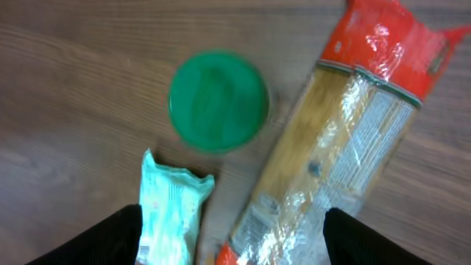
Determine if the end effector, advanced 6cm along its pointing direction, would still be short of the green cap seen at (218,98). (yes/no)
yes

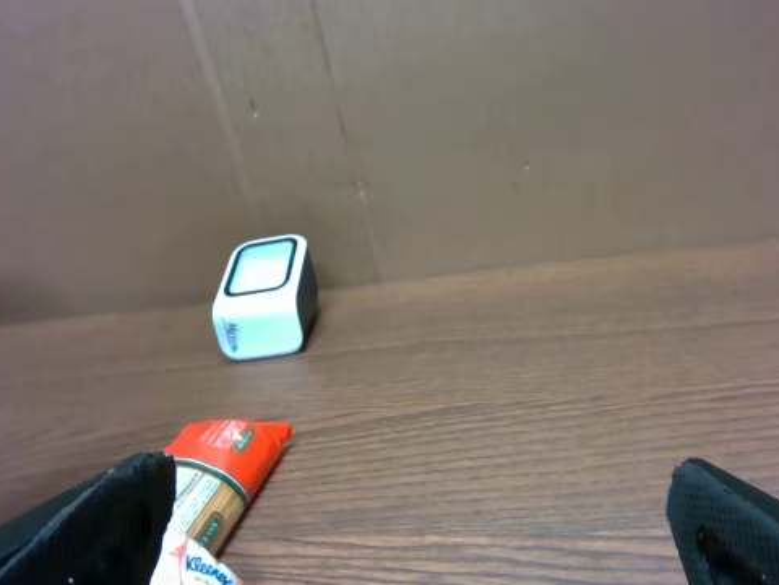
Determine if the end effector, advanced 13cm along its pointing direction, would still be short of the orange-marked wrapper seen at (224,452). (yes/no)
yes

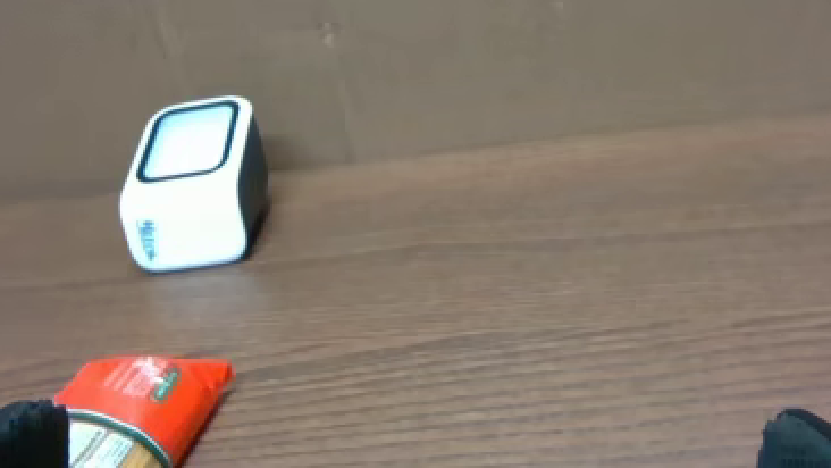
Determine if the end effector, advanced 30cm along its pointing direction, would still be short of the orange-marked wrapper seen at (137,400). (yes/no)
no

